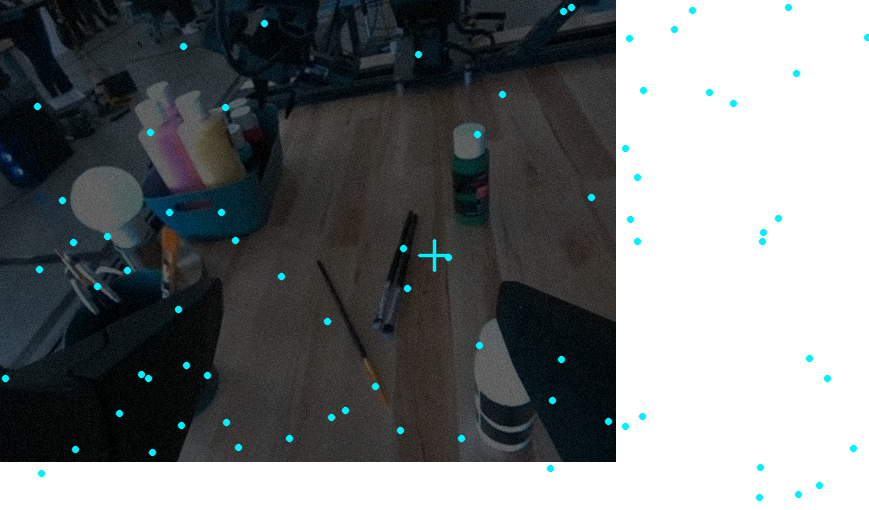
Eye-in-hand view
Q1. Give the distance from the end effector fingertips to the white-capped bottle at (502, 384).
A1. Around 5.7 in

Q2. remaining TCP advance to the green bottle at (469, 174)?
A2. Around 10.9 in

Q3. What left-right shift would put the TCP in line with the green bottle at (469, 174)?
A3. Right by 4.8 in

